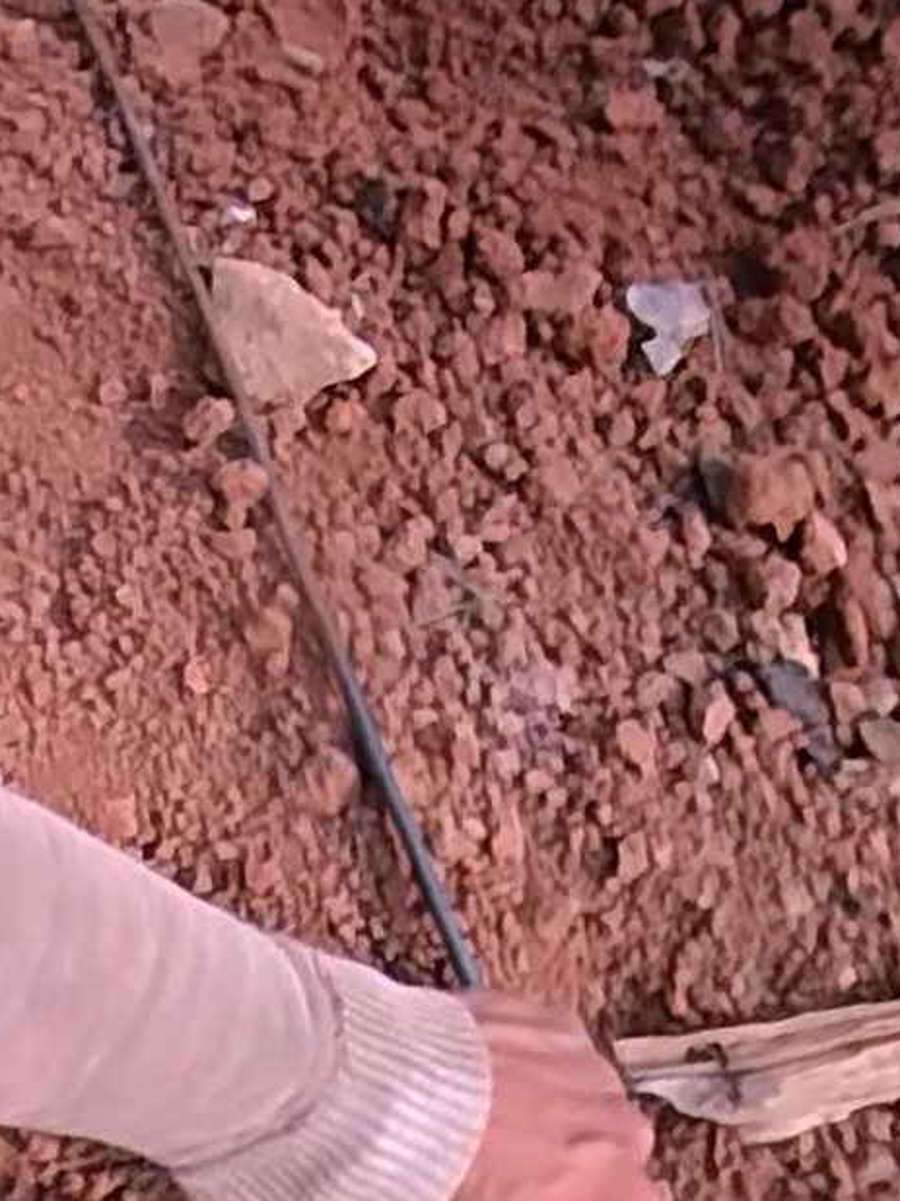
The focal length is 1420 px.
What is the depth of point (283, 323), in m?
0.680
